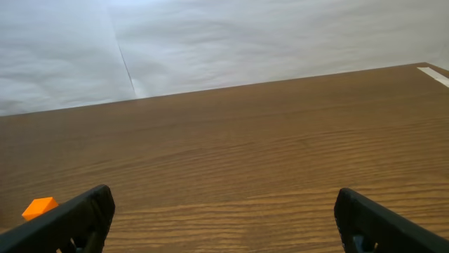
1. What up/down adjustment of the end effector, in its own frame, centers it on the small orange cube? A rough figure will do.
16 cm down
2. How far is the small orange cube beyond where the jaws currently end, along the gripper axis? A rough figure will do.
14 cm
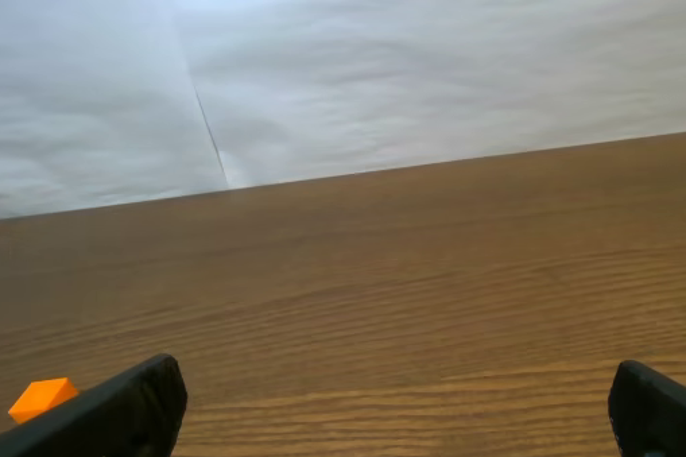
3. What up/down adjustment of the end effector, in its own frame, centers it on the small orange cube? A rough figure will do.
16 cm down
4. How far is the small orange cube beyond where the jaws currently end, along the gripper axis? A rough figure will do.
15 cm
